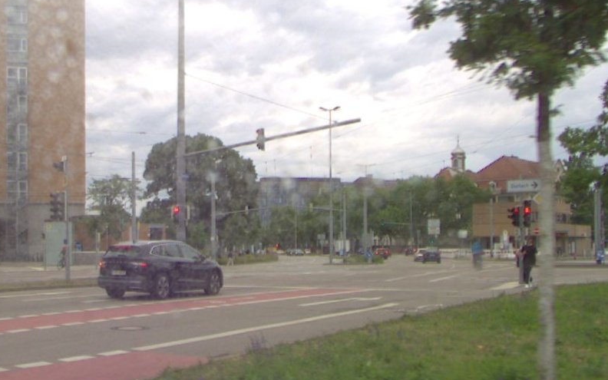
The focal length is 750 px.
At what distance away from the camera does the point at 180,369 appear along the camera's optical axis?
8.29 metres

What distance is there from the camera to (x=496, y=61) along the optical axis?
19.9 ft

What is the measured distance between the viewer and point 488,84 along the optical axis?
5673 mm

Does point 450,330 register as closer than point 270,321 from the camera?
Yes

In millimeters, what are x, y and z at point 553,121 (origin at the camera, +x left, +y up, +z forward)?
(-1681, 443, 5730)

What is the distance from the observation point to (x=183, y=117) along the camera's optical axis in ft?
109

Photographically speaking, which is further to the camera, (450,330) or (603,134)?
(603,134)

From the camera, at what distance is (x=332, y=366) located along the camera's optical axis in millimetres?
8287

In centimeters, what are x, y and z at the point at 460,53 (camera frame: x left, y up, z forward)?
(-126, 109, 679)

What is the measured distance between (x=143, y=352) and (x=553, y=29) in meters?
6.94

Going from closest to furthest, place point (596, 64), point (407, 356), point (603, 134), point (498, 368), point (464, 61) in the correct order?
point (596, 64) < point (464, 61) < point (498, 368) < point (407, 356) < point (603, 134)

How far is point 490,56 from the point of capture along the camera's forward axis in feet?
19.5

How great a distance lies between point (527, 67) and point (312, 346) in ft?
20.2

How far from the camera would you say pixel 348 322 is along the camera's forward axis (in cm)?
1545

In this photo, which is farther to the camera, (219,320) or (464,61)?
(219,320)

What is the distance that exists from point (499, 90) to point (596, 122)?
9.12 metres

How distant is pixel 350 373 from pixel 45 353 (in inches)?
183

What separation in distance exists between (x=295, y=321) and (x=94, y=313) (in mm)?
4453

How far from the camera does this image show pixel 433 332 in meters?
13.2

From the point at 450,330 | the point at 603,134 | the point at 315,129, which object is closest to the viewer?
the point at 450,330

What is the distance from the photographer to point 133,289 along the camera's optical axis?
64.9 ft

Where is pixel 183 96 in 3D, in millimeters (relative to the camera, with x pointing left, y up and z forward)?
(5383, 3999, 33476)

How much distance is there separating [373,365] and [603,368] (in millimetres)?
2967
